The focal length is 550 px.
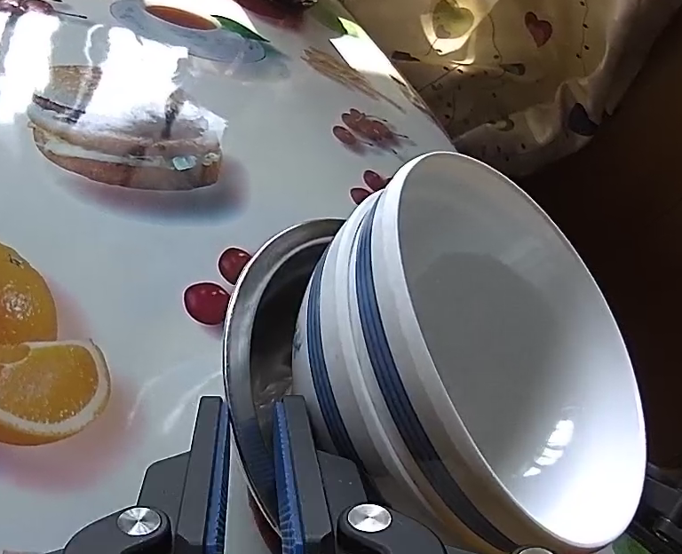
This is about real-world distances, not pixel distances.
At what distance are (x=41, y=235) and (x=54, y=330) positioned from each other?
0.122 ft

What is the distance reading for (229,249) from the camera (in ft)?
0.716

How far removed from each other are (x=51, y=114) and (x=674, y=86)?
105.2 cm

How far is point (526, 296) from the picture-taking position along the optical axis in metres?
0.168

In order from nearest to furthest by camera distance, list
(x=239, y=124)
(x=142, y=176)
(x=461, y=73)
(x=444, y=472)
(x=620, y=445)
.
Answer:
(x=444, y=472)
(x=620, y=445)
(x=142, y=176)
(x=239, y=124)
(x=461, y=73)

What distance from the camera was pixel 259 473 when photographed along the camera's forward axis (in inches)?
4.62

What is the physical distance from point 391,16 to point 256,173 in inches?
17.28

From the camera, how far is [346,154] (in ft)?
1.076

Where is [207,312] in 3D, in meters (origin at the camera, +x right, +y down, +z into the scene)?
(-0.048, 0.013, 0.193)

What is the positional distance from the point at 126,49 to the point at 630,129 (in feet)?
3.166

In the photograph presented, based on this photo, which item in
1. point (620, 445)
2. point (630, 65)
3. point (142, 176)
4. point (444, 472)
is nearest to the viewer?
point (444, 472)

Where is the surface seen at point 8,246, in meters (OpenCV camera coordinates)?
(-0.108, -0.010, 0.154)

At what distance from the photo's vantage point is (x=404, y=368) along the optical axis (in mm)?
94

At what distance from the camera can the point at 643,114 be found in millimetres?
903

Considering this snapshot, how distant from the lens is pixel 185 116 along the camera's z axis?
0.251 meters

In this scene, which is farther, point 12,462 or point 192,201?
point 192,201

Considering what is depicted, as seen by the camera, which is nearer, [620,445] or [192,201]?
[620,445]

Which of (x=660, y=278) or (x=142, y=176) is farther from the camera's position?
(x=660, y=278)

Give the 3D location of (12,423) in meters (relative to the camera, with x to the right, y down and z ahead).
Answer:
(-0.088, 0.041, 0.126)

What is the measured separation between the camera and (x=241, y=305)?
13.3cm

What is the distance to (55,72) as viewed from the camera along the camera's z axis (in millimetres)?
213

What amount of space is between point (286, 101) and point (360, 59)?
0.159 meters

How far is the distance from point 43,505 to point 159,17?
0.286 meters
